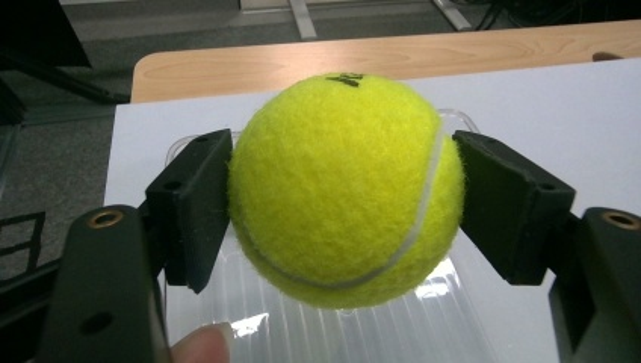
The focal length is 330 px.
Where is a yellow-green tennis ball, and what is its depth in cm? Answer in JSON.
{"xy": [343, 185], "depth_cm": 6.0}
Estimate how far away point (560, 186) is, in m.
0.07
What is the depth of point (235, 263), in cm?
19.7
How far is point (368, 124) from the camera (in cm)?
6.3
